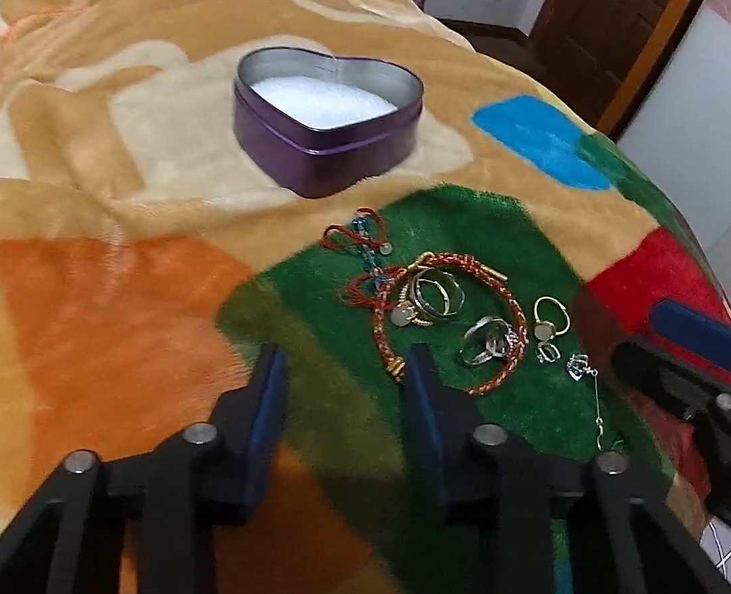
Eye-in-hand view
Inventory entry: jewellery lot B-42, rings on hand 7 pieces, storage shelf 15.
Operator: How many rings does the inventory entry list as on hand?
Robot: 7 pieces
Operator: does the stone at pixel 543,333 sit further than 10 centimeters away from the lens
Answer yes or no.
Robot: yes
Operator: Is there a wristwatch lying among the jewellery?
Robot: No, there is no wristwatch among the jewellery.
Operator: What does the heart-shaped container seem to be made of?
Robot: Painted metal
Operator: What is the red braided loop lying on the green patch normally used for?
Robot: It is normally worn around the wrist as a bracelet.
